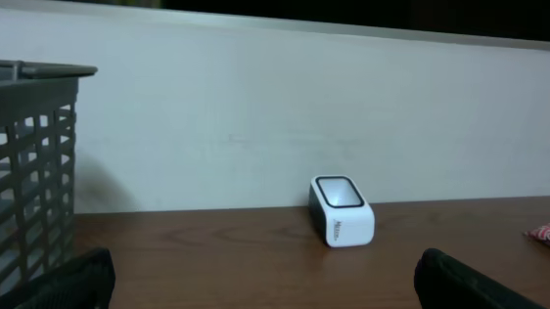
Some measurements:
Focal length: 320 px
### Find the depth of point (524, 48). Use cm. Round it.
I'd estimate 72 centimetres.

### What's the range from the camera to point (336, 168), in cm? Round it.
69 centimetres, roughly.

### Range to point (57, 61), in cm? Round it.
About 52 centimetres from the camera.

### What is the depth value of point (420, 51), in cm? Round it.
About 66 centimetres.

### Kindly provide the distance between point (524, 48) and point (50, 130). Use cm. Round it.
Best guess: 90 centimetres.

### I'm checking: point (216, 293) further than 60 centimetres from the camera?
No

